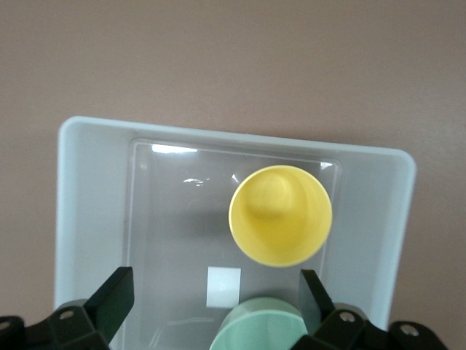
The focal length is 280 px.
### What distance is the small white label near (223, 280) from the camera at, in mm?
307

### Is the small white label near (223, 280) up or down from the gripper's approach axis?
down

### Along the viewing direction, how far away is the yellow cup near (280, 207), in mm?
288

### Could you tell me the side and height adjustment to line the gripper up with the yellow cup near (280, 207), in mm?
56 right; 21 up

